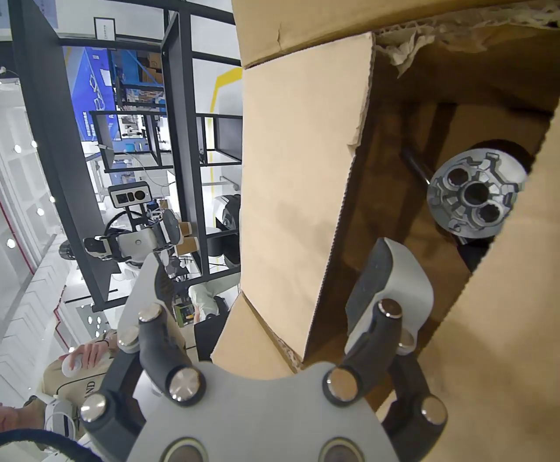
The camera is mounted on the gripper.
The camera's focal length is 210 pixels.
- In this picture, how far from the camera is point (210, 402), in mm?
- Roughly 54 millimeters.
- Where along the depth axis is point (456, 109), counting from the camera, in mm?
- Roughly 150 millimeters.
- Pick the nearer of point (369, 266) and point (302, 114).
- Point (369, 266).
- For this photo, is point (116, 195) or point (276, 170) closer to the camera?
- Point (276, 170).
- How far away does point (385, 358) sit from the point where this was shot, in mm?
- Roughly 63 millimeters.
- From point (276, 170), how far is point (385, 358), in mm?
- Roughly 117 millimeters.
